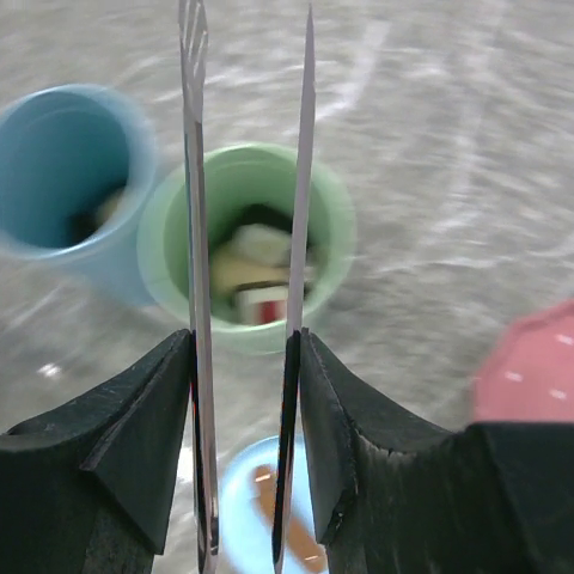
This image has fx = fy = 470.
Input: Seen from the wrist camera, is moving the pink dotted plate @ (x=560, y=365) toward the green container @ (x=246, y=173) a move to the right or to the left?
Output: left
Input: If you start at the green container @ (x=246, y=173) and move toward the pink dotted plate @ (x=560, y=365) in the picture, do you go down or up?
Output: down
